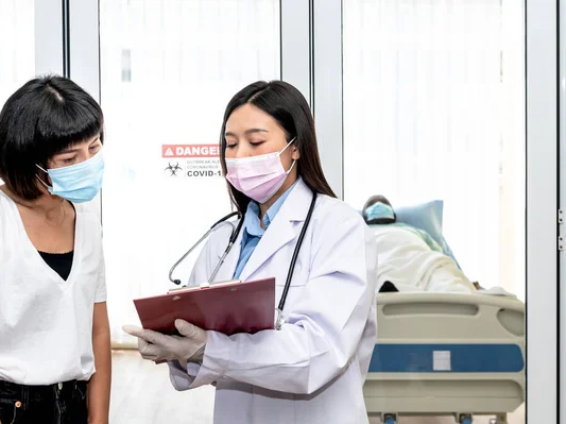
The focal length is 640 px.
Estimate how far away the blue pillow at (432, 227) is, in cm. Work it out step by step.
Edge pixels: (442, 200), (460, 268)
Real span ~ 26.8 cm
Span in pixels = sqrt((460 - 442)**2 + (268 - 200)**2) = 70 px
Depth = focal length * real span / span in pixels = 640 * 26.8 / 70 = 245.0 cm
